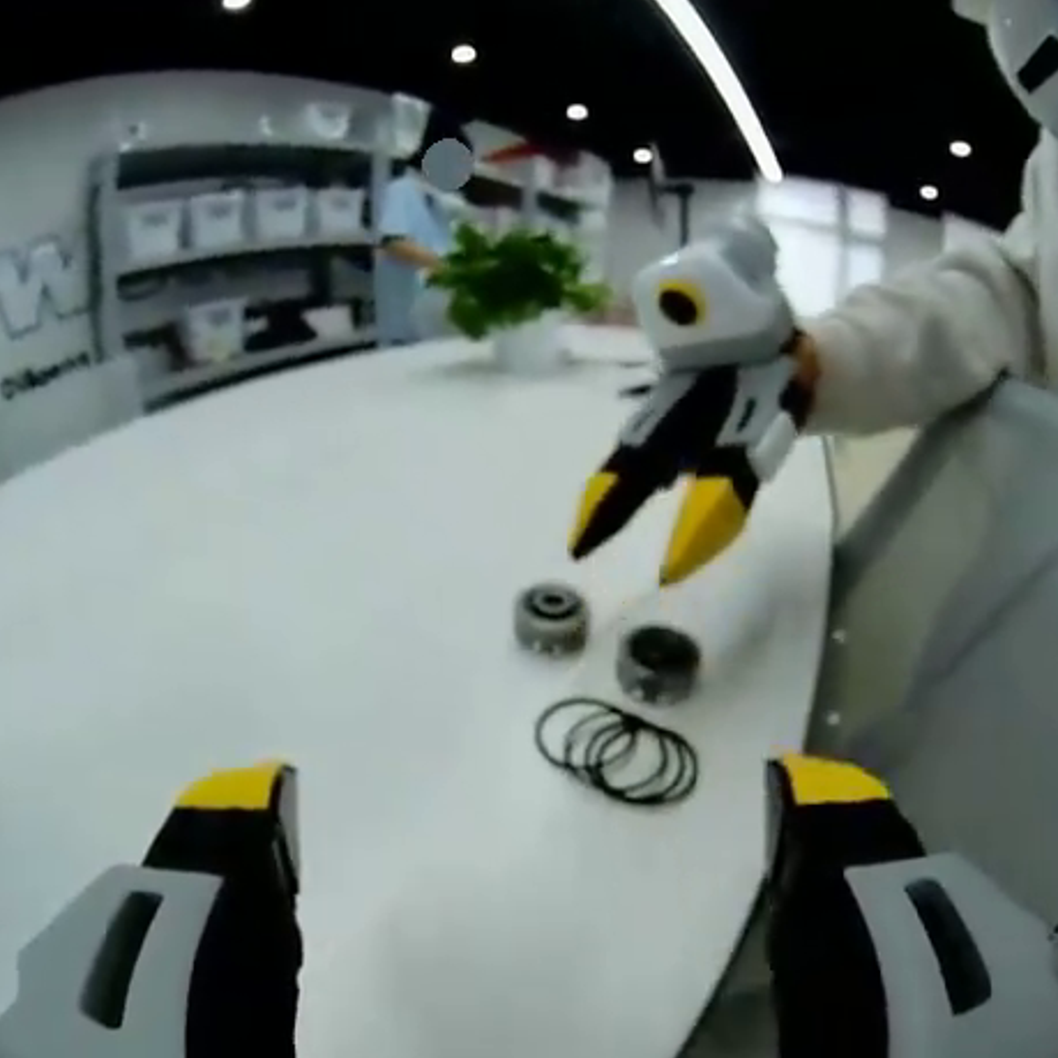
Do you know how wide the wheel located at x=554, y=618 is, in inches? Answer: Roughly 1.5 inches.
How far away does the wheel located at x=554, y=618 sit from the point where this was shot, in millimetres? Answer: It's about 252 millimetres away.
